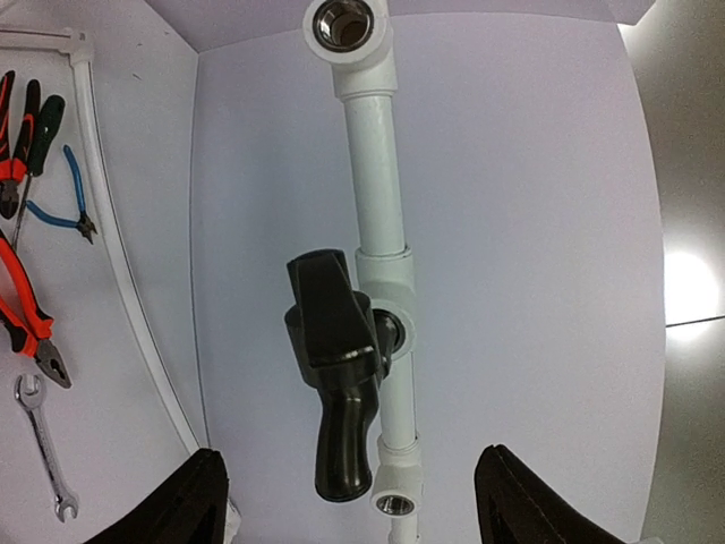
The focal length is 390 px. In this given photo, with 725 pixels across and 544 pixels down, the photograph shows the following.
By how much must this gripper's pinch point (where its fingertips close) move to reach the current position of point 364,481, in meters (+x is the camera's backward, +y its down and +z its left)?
(-0.023, 0.017, -0.004)

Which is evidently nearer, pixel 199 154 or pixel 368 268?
pixel 368 268

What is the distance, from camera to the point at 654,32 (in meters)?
0.603

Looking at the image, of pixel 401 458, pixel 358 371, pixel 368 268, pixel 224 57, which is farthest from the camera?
pixel 224 57

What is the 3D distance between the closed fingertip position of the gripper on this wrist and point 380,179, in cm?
14.7

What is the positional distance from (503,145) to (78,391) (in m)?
0.757

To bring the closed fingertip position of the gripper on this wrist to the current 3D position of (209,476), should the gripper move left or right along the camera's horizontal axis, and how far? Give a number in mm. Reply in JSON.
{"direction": "left", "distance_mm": 36}

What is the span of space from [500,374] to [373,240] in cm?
52.8

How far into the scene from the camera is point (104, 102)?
1.447 ft

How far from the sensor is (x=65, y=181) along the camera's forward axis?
1.237 feet

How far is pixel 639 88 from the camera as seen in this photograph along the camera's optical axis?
0.607 m

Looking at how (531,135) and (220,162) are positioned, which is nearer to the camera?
(531,135)

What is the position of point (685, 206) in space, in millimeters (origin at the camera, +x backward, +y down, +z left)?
(-605, -139, -698)

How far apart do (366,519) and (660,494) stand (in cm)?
68.2

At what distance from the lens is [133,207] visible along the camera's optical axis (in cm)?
52.1

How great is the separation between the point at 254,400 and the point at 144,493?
0.276 m

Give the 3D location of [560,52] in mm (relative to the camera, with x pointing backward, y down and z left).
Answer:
(-621, -442, -413)

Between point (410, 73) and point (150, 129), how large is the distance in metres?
0.475

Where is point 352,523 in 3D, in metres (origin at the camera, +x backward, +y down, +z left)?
(-0.664, 0.496, 0.003)

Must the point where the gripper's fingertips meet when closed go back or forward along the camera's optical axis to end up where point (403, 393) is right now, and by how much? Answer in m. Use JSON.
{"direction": "forward", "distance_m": 0.154}

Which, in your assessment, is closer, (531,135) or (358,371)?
(358,371)

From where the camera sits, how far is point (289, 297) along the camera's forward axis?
26.80 inches

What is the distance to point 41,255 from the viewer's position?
34.2 cm

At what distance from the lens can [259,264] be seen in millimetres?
688

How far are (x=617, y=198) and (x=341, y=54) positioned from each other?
0.682 m

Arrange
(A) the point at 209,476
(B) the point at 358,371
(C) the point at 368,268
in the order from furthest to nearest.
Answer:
(C) the point at 368,268, (B) the point at 358,371, (A) the point at 209,476

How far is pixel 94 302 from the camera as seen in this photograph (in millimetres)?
431
